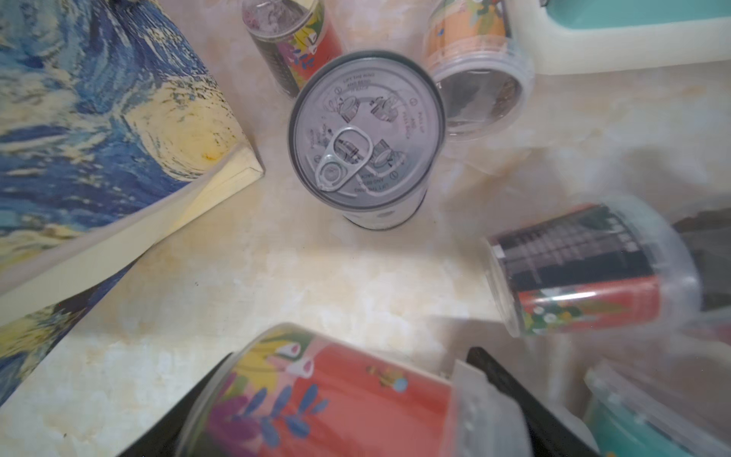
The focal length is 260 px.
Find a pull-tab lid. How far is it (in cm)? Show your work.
Position in the image: (367, 130)
Edge pixels: (292, 111), (435, 159)
Apparent span = sqrt((435 - 292)^2 + (159 - 111)^2) = 151 px
Actual span: about 7.4 cm
Depth = focal length * actual span / apparent span = 260 * 7.4 / 151 = 12.7 cm
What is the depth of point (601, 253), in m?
0.115
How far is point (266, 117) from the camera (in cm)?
23.0
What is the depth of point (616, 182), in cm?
17.3
